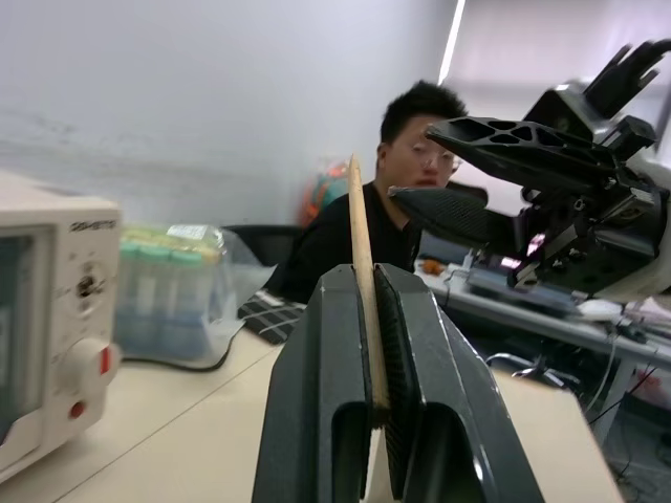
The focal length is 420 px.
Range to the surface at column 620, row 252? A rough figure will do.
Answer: 18 cm.
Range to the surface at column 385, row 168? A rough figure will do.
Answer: 91 cm.
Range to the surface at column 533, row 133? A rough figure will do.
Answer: 17 cm.
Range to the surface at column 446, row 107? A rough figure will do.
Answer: 85 cm.
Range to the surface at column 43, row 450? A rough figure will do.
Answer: 28 cm.
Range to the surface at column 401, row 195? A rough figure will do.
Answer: 21 cm.
